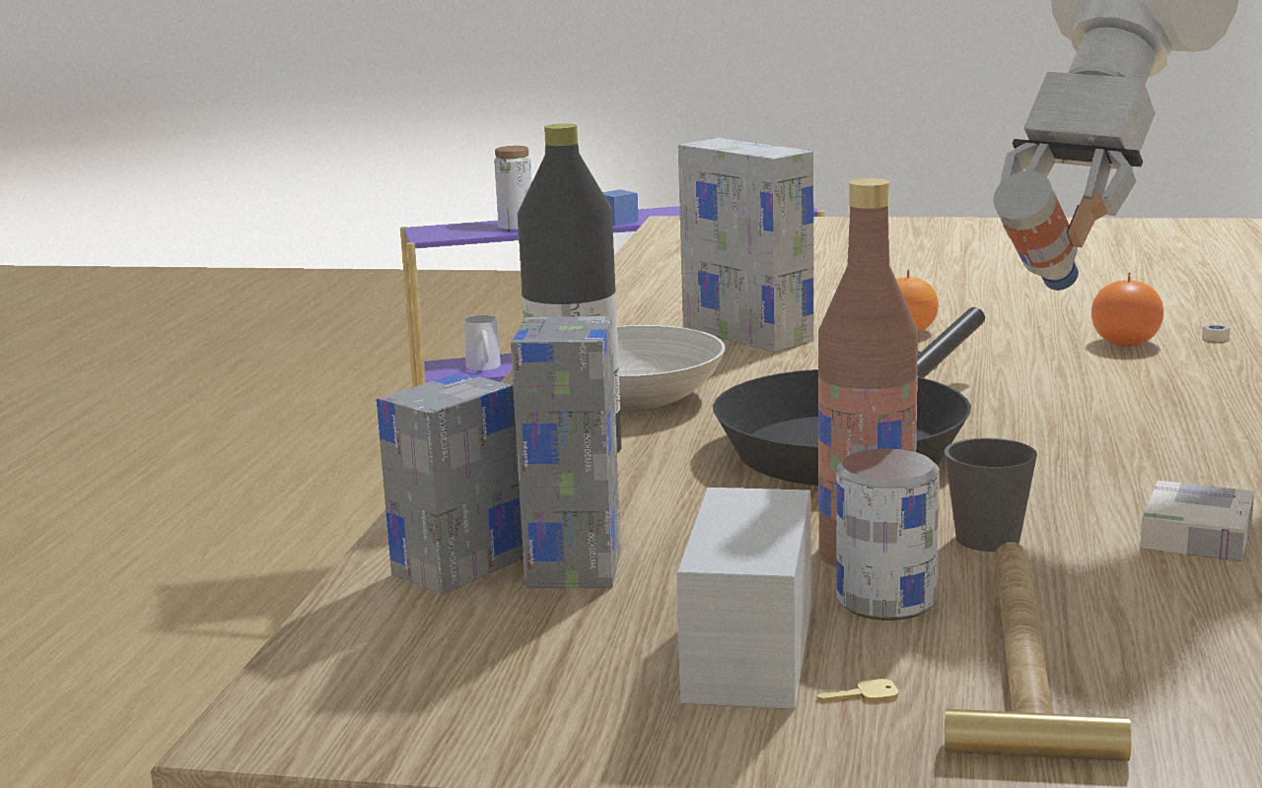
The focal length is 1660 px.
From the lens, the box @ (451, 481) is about 127 cm away.
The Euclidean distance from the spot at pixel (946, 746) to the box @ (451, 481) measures 44 cm.
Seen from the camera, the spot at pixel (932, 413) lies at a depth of 160 cm.
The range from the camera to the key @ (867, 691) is 110 cm.
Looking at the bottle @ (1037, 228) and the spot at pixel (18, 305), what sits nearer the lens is the bottle @ (1037, 228).
